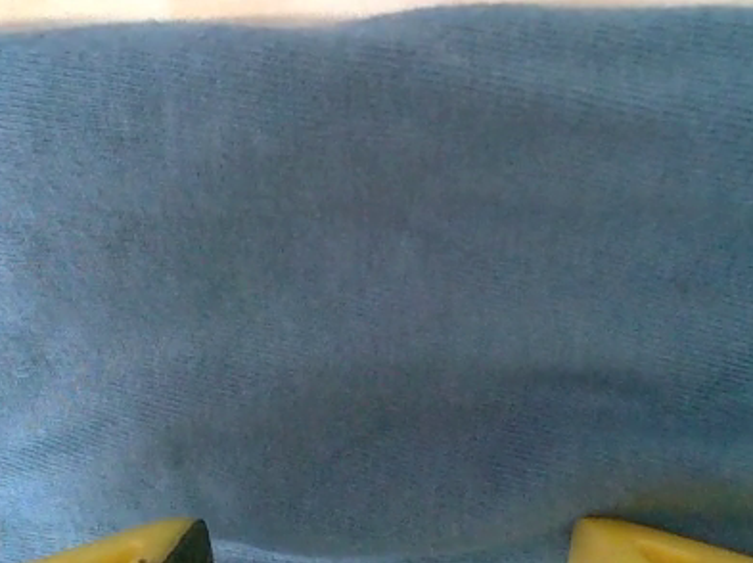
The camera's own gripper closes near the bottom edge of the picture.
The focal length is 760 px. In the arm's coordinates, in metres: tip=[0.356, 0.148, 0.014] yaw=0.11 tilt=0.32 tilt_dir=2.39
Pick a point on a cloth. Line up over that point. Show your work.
Cloth: at (387, 297)
Spot straight below the gripper: (397, 537)
Error right in the picture ≈ 0.000 m
Error up in the picture ≈ 0.032 m
Picture right, in the arm's axes = (cos(yaw), sin(yaw)) = (cos(0.11), sin(0.11)) = (0.994, 0.110)
Picture up, in the arm's axes = (-sin(yaw), cos(yaw)) = (-0.110, 0.994)
Move = error right · picture right + error up · picture up = 0.000 · (0.994, 0.110) + 0.032 · (-0.110, 0.994) = (-0.004, 0.032) m
Goal = tip + move = (0.356, 0.148) + (-0.004, 0.032) = (0.352, 0.180) m
Distance to move = √((-0.004)² + 0.032²) = 0.032 m
Lined up before moving (within 0.02 m)? 0.032 ≥ 0.02, so no
